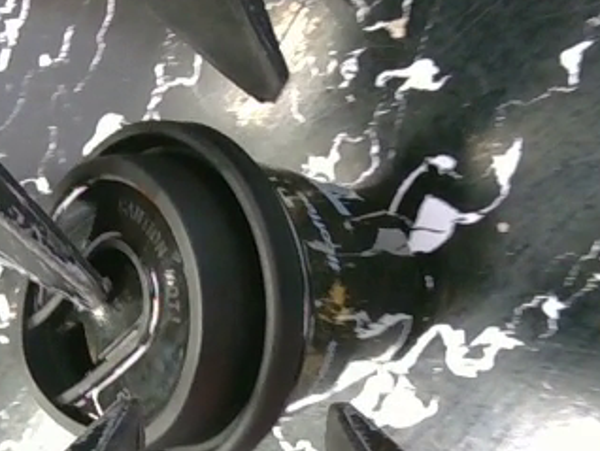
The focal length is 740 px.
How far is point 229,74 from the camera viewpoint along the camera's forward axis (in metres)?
0.208

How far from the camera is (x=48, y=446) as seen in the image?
13.91 inches

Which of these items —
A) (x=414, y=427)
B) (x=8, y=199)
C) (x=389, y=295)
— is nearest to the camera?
(x=8, y=199)

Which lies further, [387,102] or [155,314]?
[387,102]

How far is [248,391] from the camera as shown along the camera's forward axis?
15.8cm

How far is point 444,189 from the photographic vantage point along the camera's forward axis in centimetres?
24.5

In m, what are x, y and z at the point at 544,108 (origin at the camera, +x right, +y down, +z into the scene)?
(0.071, -0.034, 0.229)

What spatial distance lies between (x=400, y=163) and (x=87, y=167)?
113 millimetres

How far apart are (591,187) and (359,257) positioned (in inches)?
2.86

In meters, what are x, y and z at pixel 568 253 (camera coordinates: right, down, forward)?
(0.078, 0.009, 0.223)

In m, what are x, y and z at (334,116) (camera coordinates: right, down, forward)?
(0.012, -0.038, 0.268)

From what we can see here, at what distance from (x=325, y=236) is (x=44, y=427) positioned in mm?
238

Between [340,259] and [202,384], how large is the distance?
0.176 feet

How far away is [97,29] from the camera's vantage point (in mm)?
334

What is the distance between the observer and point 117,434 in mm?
116

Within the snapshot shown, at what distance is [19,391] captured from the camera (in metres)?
0.366

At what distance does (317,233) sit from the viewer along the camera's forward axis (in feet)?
0.595

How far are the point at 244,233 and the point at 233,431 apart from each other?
0.144ft

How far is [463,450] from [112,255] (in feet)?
0.444

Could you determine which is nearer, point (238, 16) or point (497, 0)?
point (238, 16)

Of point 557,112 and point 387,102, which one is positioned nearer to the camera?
point 557,112

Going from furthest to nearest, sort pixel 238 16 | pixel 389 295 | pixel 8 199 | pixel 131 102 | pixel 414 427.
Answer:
pixel 131 102
pixel 414 427
pixel 389 295
pixel 238 16
pixel 8 199

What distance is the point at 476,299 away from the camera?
0.780 ft
